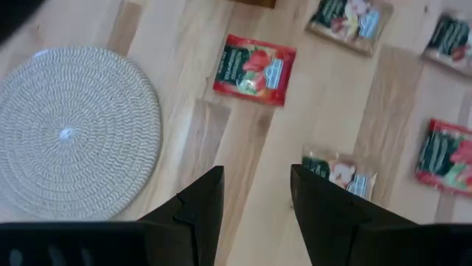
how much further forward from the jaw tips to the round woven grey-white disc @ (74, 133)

14 cm

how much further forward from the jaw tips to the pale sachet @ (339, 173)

11 cm

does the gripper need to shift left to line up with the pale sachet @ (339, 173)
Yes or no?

No

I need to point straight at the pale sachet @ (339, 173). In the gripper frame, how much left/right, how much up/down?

Right: 9 cm / down: 6 cm

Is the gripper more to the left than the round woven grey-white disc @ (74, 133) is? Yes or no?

No

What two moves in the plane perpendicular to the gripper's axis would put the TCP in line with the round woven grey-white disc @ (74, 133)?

Left: 18 cm / down: 3 cm

